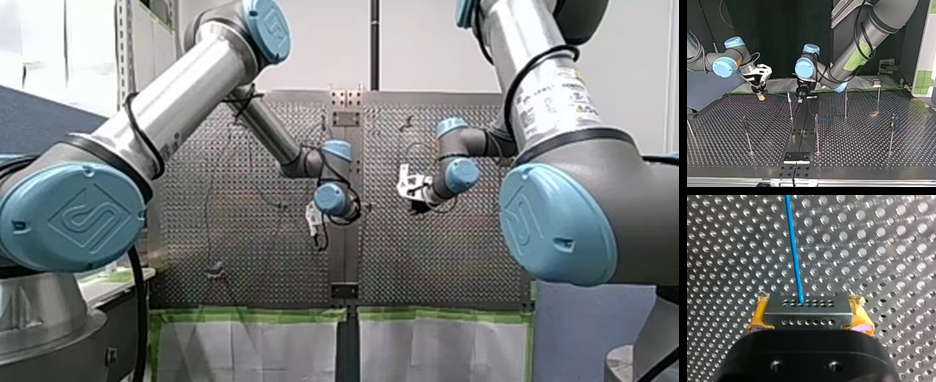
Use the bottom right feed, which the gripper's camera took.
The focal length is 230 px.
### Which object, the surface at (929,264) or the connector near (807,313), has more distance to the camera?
The surface at (929,264) is the farther one.

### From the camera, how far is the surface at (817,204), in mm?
268mm.

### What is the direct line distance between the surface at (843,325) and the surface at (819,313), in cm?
They're about 1.3cm apart.

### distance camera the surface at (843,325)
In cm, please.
Approximately 11.1cm.

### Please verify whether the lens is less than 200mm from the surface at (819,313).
Yes.

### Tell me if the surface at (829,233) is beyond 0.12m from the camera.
Yes.

